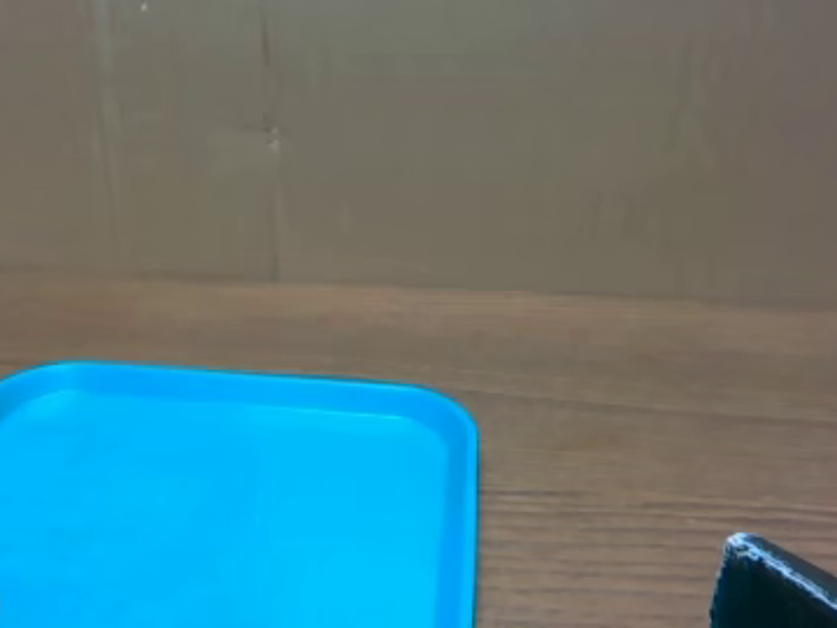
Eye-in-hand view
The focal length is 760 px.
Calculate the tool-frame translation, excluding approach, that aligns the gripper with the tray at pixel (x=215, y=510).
left 6.9 centimeters; down 18.6 centimeters
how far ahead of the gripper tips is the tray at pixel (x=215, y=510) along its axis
23.1 centimeters
